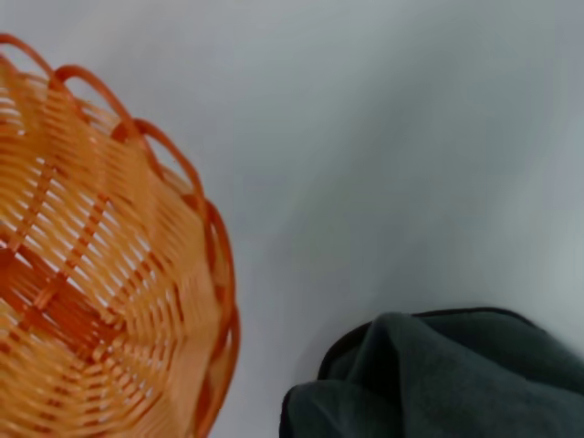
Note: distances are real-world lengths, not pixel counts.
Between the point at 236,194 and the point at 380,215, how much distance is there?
0.268 feet

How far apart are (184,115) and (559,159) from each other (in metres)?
0.207

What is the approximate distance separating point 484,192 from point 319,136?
0.094 metres

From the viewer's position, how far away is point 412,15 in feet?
1.041

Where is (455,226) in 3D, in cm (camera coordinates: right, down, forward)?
(9.7, 0.7, 31.0)

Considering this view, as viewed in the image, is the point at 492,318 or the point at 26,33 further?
the point at 26,33

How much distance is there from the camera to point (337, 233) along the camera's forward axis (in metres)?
0.316

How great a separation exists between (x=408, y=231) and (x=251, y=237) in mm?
87

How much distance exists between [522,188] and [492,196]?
16mm

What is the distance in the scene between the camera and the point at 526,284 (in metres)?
0.305

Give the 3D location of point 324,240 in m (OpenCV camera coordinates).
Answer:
(0.027, 0.015, 0.316)

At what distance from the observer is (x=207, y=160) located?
32.3 centimetres

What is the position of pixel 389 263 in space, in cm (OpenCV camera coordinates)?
(6.2, 2.7, 31.2)

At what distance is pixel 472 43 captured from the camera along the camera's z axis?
0.314m

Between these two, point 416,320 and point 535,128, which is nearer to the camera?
point 416,320

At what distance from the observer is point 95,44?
1.109 feet

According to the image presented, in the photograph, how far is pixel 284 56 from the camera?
1.057 ft

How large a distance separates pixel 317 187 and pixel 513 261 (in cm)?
11.2

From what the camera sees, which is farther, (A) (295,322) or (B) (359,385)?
(A) (295,322)

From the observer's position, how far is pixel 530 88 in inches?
12.22

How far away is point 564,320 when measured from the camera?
302mm
